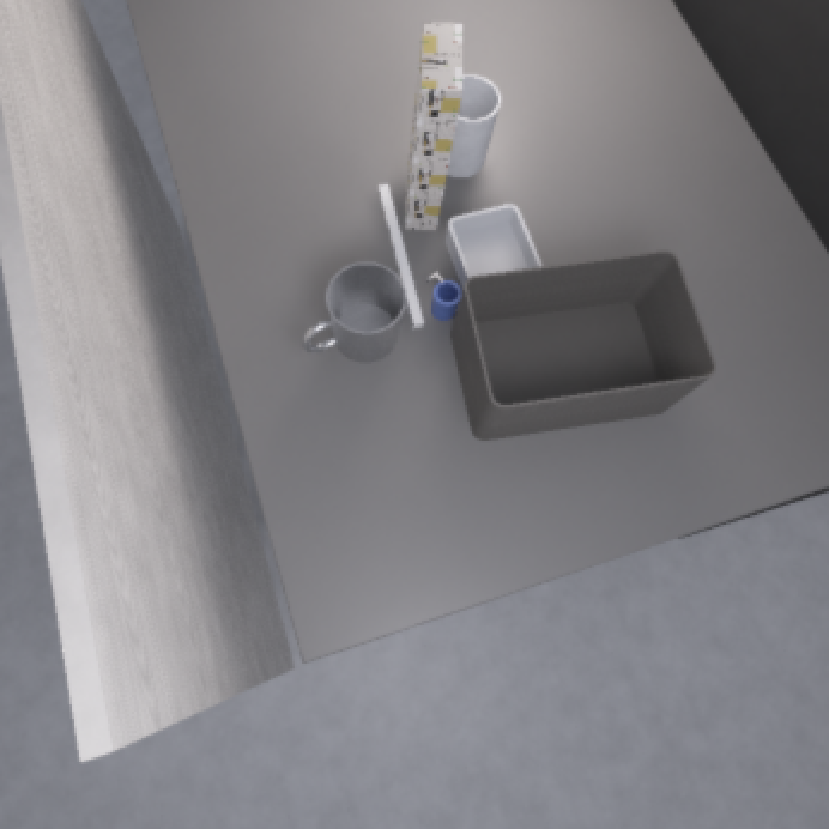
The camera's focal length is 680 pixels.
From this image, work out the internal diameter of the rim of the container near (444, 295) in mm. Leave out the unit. 28
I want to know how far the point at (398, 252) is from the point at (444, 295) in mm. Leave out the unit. 89
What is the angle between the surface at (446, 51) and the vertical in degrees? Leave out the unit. 90
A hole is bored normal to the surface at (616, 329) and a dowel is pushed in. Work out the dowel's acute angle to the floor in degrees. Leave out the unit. 90
